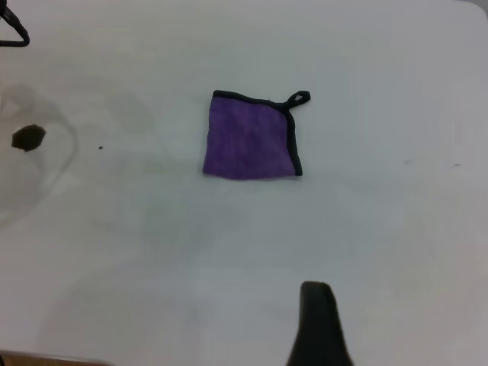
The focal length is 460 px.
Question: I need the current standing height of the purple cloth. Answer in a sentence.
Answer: It's 16 millimeters tall.

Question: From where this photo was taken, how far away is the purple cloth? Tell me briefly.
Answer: Roughly 561 millimeters.

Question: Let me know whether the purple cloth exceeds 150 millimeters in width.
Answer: no

